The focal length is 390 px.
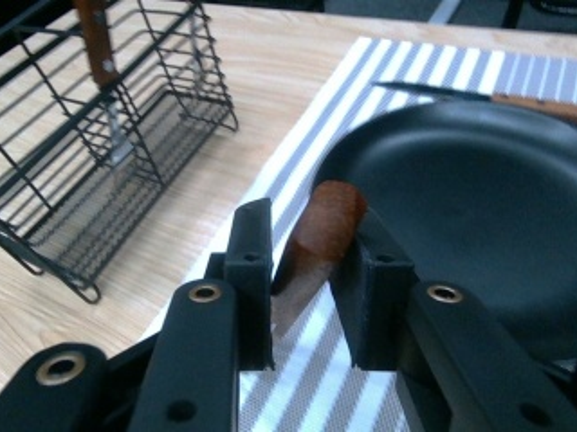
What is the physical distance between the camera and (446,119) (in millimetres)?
321

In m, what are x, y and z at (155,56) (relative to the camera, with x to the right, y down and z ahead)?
(-0.172, -0.207, 0.495)

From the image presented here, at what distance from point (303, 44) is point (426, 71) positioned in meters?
0.15

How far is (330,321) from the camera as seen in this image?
0.25 m

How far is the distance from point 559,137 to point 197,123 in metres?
0.31

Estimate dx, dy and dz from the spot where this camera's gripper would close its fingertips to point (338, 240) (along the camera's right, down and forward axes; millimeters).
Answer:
(9, -1, -29)

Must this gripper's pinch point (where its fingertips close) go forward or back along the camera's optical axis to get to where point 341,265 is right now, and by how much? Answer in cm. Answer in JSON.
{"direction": "back", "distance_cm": 2.0}

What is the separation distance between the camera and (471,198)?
0.939 feet

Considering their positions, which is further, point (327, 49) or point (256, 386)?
point (327, 49)

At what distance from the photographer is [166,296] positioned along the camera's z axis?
274 millimetres

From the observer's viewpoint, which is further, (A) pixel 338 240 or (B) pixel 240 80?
(B) pixel 240 80

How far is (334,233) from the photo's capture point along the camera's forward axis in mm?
83

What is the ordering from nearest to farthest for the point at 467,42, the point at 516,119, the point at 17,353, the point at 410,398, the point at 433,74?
the point at 410,398 → the point at 17,353 → the point at 516,119 → the point at 433,74 → the point at 467,42

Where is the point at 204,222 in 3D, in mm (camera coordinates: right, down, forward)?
(-68, 5, 313)

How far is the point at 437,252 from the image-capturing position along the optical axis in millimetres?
263

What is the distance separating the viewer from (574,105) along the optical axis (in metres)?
0.33

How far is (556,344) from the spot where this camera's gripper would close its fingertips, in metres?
0.18

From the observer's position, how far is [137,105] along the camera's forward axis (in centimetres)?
42.8

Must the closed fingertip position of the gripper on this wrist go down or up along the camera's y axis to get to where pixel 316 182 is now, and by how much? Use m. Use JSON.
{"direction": "up", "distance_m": 0.031}

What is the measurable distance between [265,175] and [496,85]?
23.2cm

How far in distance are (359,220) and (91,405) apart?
0.06 metres

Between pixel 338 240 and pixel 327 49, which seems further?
pixel 327 49

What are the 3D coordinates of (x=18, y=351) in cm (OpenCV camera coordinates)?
(-18.7, 9.4, 25.8)

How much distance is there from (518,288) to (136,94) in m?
0.41

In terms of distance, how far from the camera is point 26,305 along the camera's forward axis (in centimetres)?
28.1

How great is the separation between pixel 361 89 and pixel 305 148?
3.90 inches

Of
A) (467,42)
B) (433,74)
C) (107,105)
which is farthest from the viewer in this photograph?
(467,42)
